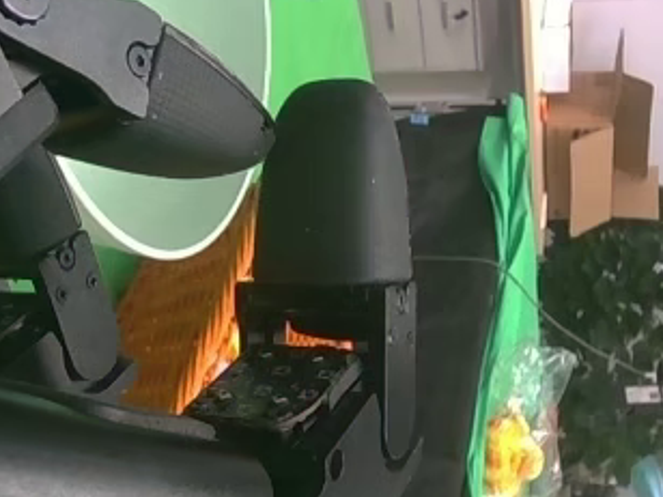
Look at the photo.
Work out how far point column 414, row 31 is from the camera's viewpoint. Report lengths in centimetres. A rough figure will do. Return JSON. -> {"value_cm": 251}
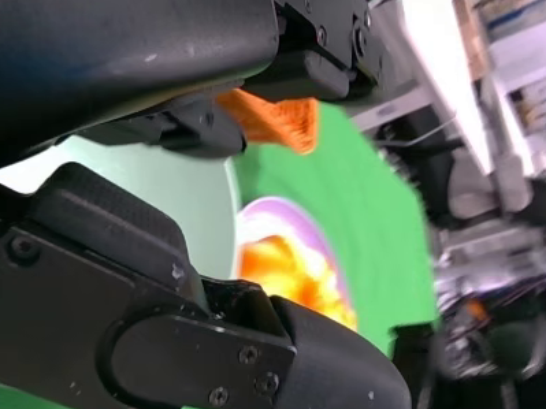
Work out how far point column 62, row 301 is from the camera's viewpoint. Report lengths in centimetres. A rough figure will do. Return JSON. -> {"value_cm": 8}
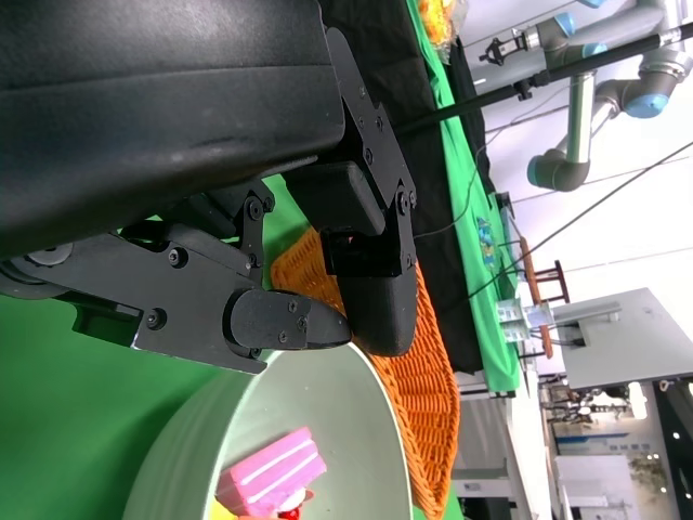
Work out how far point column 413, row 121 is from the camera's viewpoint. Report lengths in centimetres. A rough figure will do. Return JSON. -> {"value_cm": 87}
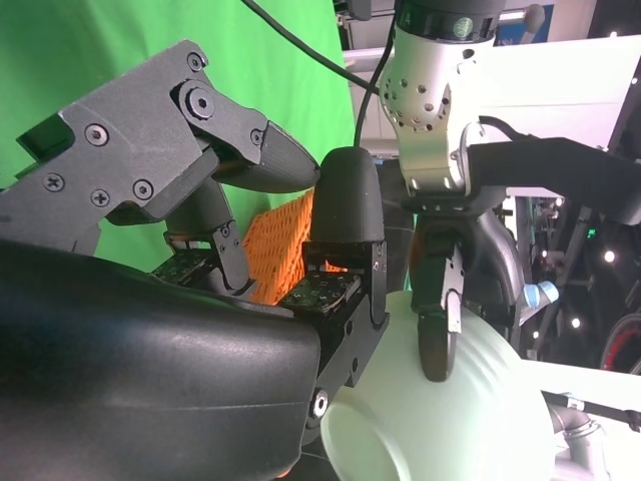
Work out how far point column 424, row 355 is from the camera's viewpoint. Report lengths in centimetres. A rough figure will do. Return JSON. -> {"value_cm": 25}
